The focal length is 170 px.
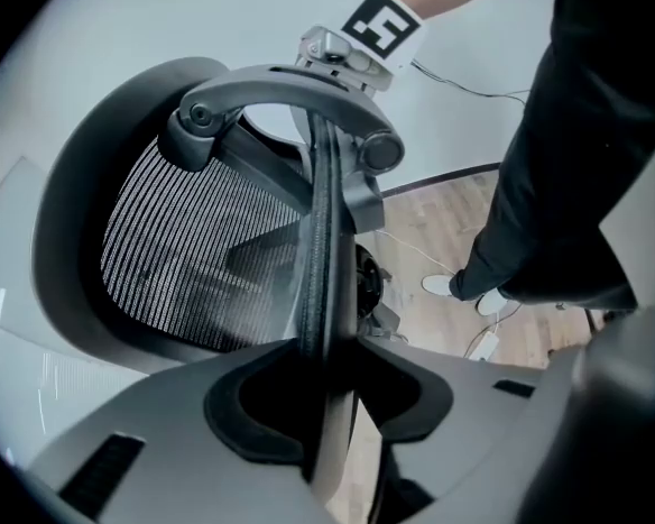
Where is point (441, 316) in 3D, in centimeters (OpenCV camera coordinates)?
(66.7, 32.3, 85.7)

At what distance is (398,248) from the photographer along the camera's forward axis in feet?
3.642

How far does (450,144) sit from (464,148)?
13.4 cm

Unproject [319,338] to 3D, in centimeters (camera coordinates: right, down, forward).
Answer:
(-0.5, 4.4, 9.2)

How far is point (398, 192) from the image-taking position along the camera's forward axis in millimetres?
1251

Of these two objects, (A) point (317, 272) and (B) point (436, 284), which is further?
(B) point (436, 284)

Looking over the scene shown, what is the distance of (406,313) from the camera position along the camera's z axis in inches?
37.47

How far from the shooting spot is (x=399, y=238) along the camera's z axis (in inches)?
44.45

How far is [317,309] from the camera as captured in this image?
95 mm

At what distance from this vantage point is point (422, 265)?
1.003 meters

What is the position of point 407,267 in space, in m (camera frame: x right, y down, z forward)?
(0.522, 0.036, 1.041)

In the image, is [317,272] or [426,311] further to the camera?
[426,311]

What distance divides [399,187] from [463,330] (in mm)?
1101

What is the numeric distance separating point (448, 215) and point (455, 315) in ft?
2.220

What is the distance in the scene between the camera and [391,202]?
1254 millimetres

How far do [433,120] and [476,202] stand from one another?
0.642 m

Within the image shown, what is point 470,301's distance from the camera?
0.806m

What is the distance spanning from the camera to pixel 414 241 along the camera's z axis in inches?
42.37

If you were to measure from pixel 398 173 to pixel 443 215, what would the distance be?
1.522 ft

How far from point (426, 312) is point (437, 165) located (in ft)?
3.527

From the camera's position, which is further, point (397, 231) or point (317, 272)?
point (397, 231)
